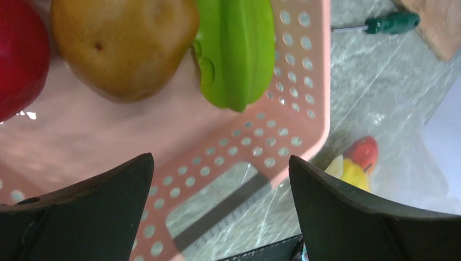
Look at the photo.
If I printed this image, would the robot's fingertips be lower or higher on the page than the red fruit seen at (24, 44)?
Lower.
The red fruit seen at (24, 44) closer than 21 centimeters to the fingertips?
Yep.
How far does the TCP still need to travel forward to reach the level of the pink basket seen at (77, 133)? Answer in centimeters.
Approx. 1.9 centimeters.
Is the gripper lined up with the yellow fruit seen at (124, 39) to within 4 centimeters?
Nope.
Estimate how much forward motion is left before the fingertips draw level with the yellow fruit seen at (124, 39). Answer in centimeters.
Approx. 1.7 centimeters.
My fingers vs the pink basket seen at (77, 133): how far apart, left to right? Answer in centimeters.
10.0 centimeters to the left.
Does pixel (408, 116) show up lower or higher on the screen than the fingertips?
Higher.
